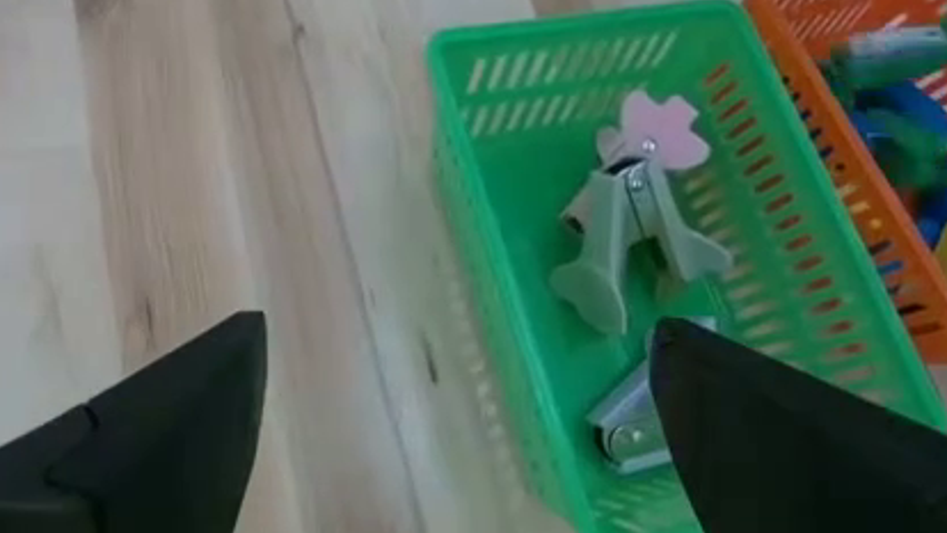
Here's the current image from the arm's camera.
The green basket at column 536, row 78 — how far ahead of the fingertips along the approach axis? Measure in millimeters. Roughly is fine.
Answer: 153
Horizontal alignment with the green basket requires moving which way, left or right?
Answer: right
Going by the picture from the wrist, should the gripper shift up or shift down to point at the green basket?
Answer: up
